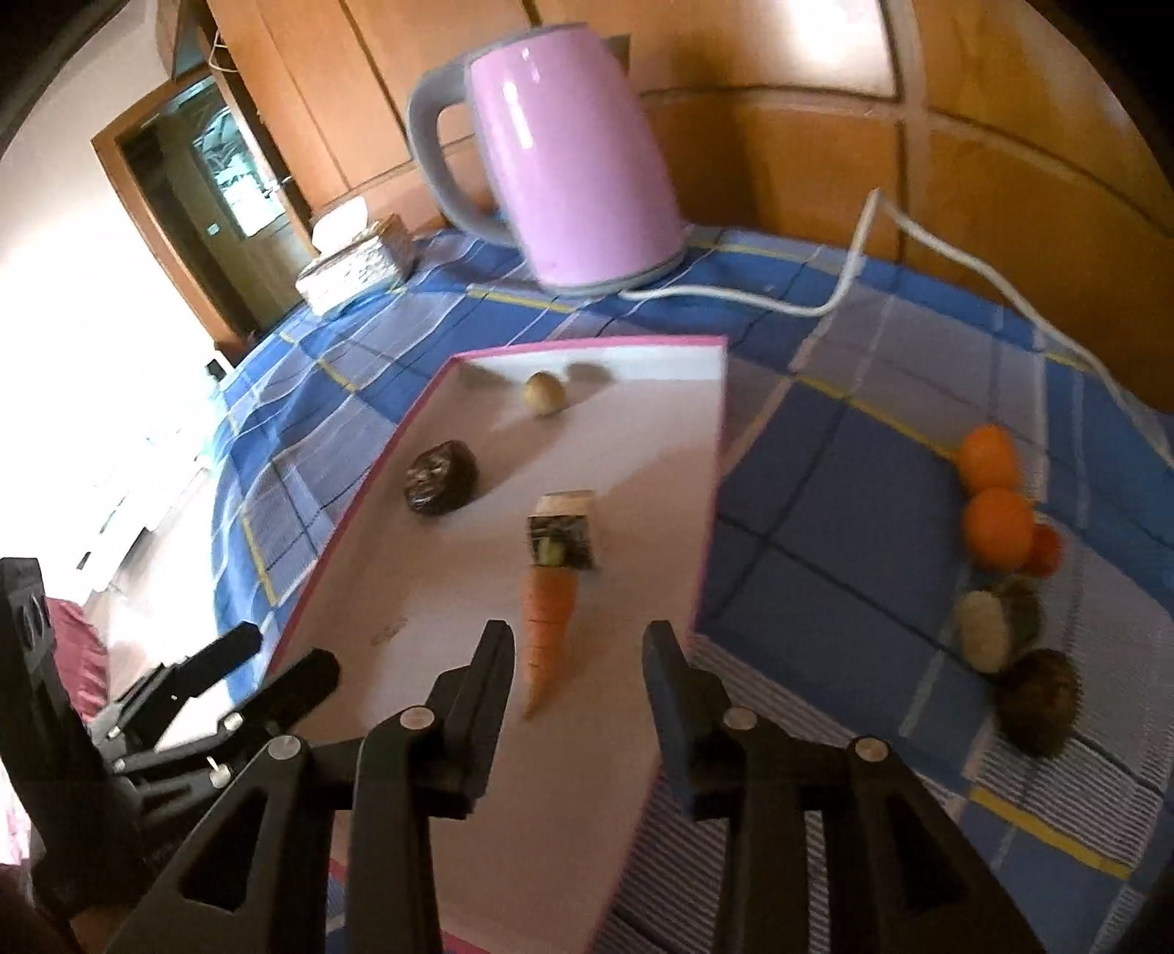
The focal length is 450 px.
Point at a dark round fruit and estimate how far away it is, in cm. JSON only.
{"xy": [439, 479], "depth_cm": 23.2}
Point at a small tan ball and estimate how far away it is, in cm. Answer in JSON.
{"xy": [544, 393], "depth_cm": 25.5}
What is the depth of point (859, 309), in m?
0.261
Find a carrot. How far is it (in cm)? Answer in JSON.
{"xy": [547, 624], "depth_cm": 16.7}
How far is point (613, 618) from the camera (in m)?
0.182
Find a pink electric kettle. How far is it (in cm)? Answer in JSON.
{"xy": [566, 147], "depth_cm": 25.2}
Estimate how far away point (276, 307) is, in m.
3.224
